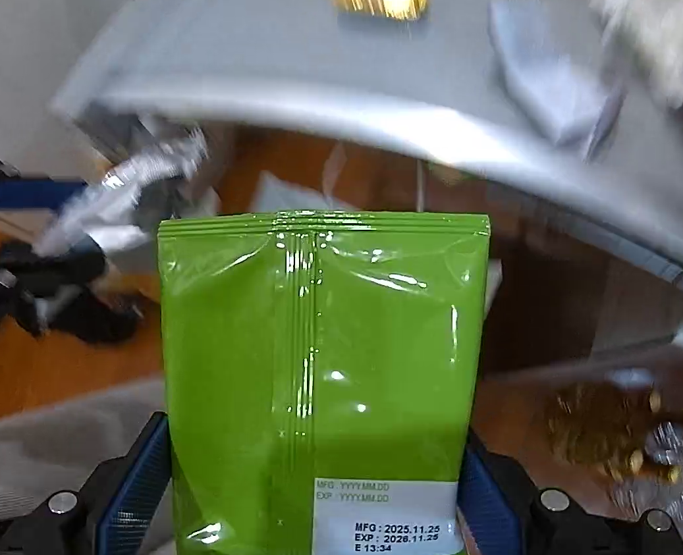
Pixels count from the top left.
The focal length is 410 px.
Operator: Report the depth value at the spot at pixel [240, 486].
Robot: roughly 9.0 cm
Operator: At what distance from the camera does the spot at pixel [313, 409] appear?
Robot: roughly 9.1 cm
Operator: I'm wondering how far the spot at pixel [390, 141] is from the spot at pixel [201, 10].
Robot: roughly 17.0 cm
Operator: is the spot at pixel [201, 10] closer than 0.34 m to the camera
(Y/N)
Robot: Y
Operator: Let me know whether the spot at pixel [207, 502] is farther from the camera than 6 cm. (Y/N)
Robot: Y
